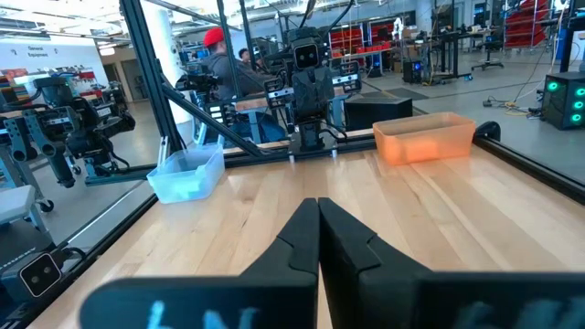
- Is it the point at 135,152 or the point at 383,40 that's closer to the camera?
- The point at 135,152
- The point at 95,64 — depth?
- 4.3 metres
- How far does the point at 436,32 lie from the point of view of this shot?
- 4.6 metres
- Between the point at 566,102 and the point at 185,293, which is further from where the shot was taken?
- The point at 566,102
- What depth does the camera see the point at 242,149 at?
- 0.8 metres
- Measure the point at 436,32 to the point at 566,102, straight line.
- 2.5 metres
- What's the distance between the point at 135,152 and the point at 242,149?
- 2.8 metres
